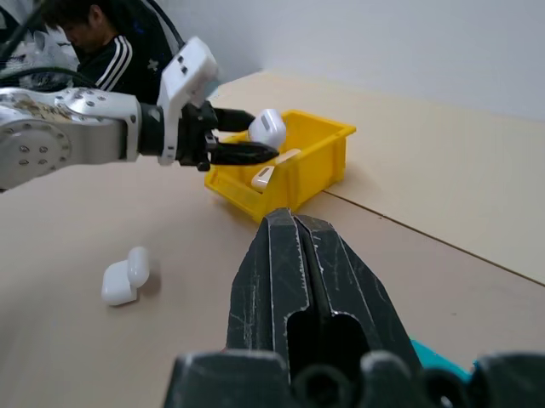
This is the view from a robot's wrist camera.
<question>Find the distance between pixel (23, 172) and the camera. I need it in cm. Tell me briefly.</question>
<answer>Looks like 27.3cm.</answer>
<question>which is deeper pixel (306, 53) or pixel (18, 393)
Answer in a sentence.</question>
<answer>I think pixel (306, 53).</answer>
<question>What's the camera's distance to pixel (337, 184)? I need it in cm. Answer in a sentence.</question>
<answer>That's 45.9cm.</answer>
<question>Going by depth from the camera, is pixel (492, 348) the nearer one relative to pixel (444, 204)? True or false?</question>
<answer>True</answer>
